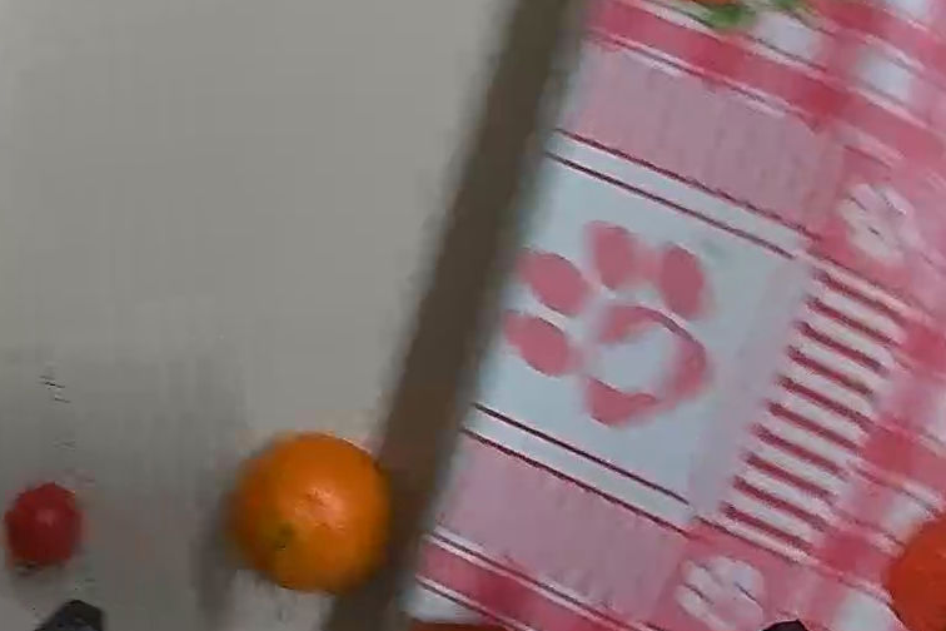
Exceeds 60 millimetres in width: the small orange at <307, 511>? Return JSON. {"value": false}
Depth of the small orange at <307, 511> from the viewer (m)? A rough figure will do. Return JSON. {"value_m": 0.16}
